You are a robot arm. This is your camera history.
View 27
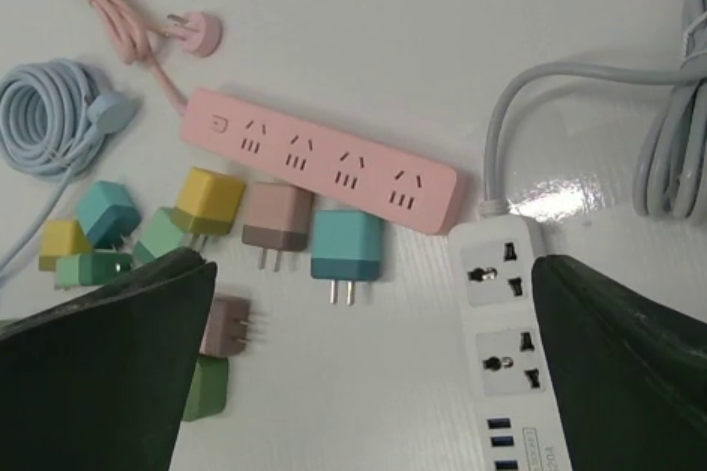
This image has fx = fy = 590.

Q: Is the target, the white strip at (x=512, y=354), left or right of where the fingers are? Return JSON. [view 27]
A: {"result": "right"}
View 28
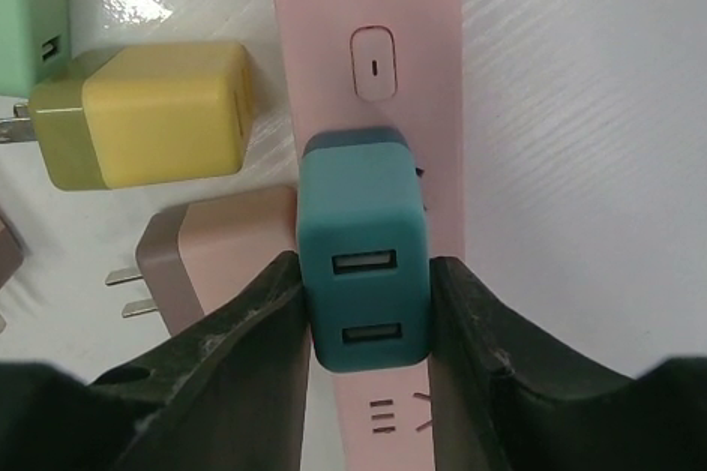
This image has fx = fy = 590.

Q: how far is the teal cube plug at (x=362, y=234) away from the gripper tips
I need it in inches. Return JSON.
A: {"result_in": 1.5}
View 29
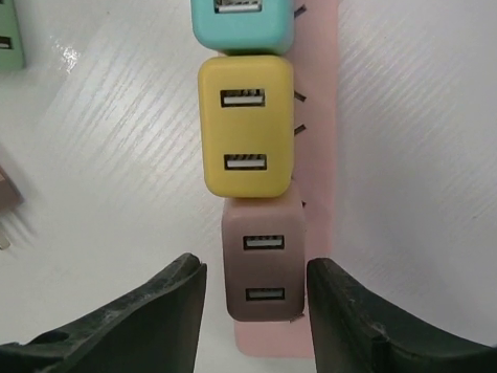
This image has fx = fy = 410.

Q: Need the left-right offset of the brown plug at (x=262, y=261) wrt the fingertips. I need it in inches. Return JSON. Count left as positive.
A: {"left_in": -0.1}
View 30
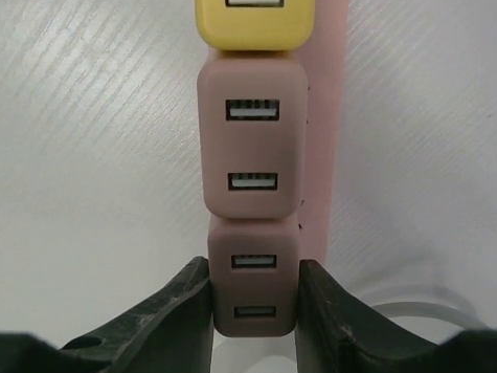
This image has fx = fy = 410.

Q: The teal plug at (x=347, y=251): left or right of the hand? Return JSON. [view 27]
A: {"result": "left"}
